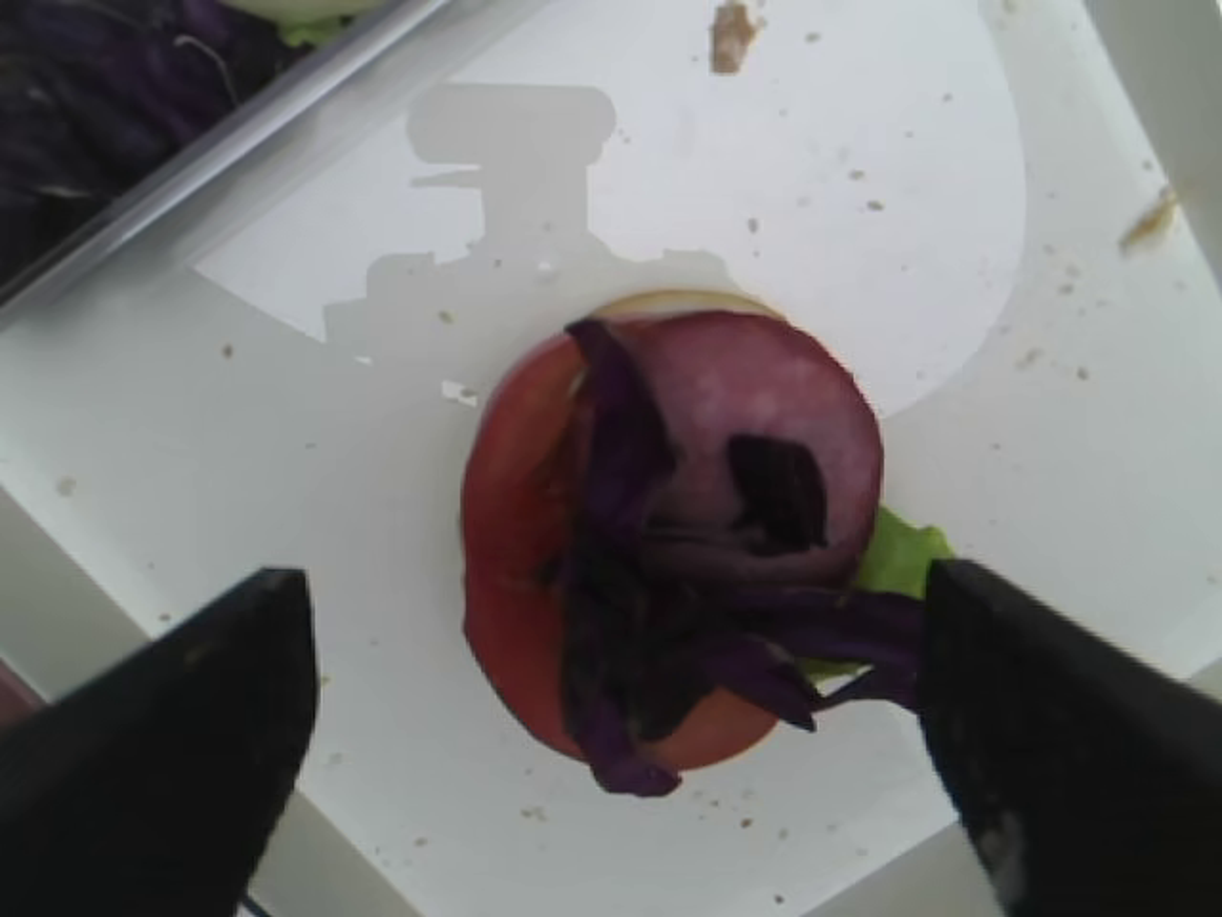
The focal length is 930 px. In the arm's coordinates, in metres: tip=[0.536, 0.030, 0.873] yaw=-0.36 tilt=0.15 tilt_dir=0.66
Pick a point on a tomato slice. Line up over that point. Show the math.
Tomato slice: at (510, 574)
Where the gripper would land: (602, 540)
Error right in the picture: about -0.015 m
Error up in the picture: about -0.016 m
Picture right, in the arm's axes = (cos(yaw), sin(yaw)) = (cos(-0.36), sin(-0.36)) = (0.936, -0.352)
Picture up, in the arm's axes = (-sin(yaw), cos(yaw)) = (0.352, 0.936)
Move = error right * picture right + error up * picture up = -0.015 * (0.936, -0.352) + (-0.016) * (0.352, 0.936) = (-0.020, -0.010) m
Target = tip + move = (0.536, 0.030) + (-0.020, -0.010) = (0.516, 0.020) m
Length of the move = sqrt((-0.020)^2 + (-0.010)^2) = 0.022 m
Lined up before moving (within 0.02 m)? 0.022 >= 0.02, so no
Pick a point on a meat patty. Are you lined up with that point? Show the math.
Meat patty: at (764, 413)
Where the gripper would land: (602, 540)
Error right in the picture: about 0.029 m
Error up in the picture: about 0.017 m
Picture right, in the arm's axes = (cos(yaw), sin(yaw)) = (cos(-0.36), sin(-0.36)) = (0.936, -0.352)
Picture up, in the arm's axes = (-sin(yaw), cos(yaw)) = (0.352, 0.936)
Move = error right * picture right + error up * picture up = 0.029 * (0.936, -0.352) + 0.017 * (0.352, 0.936) = (0.033, 0.006) m
Target = tip + move = (0.536, 0.030) + (0.033, 0.006) = (0.569, 0.036) m
Length of the move = sqrt(0.033^2 + 0.006^2) = 0.034 m
Lined up (within 0.02 m)? 0.034 >= 0.02, so no
